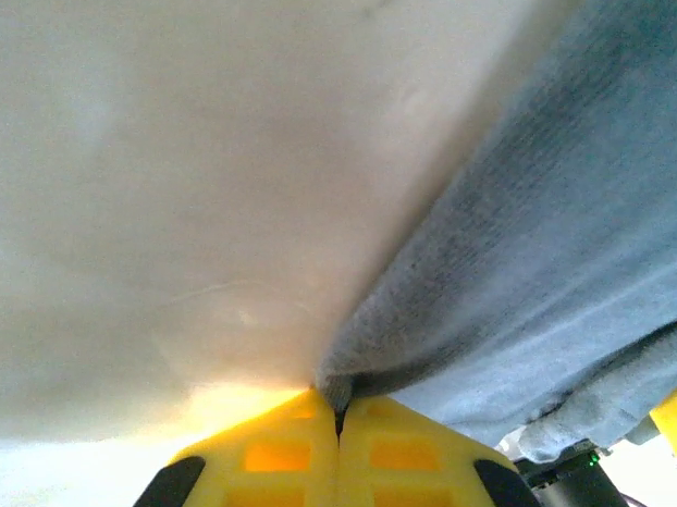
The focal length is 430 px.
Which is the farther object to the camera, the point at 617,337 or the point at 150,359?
the point at 617,337

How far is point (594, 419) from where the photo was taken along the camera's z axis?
0.183m

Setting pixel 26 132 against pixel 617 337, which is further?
pixel 617 337

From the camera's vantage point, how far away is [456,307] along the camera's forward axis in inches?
3.17

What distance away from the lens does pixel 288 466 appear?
7.2cm

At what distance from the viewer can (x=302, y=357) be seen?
0.264 feet

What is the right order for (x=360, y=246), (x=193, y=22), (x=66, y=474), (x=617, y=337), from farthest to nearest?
(x=617, y=337), (x=66, y=474), (x=360, y=246), (x=193, y=22)

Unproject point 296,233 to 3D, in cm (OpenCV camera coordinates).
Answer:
(-0.5, -0.3, 5.4)

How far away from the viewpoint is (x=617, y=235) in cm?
8.5

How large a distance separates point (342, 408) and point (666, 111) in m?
0.071

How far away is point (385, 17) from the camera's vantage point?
3.8cm

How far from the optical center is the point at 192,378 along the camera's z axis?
72 mm

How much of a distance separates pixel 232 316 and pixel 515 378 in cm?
10.6

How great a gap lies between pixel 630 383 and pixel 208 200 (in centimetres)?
19.7

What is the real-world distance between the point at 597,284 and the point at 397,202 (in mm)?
68

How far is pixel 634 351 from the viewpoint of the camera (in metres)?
0.171

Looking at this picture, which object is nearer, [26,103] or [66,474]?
[26,103]

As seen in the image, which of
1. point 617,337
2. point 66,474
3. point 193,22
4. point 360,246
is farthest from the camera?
point 617,337

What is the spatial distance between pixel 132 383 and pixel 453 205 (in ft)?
0.185

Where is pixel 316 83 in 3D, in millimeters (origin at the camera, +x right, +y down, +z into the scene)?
(-2, -16, 40)

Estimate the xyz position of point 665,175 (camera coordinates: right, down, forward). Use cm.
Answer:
(5.8, -1.4, 7.5)

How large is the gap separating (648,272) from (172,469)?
0.113m

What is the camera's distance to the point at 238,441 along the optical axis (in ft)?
0.226
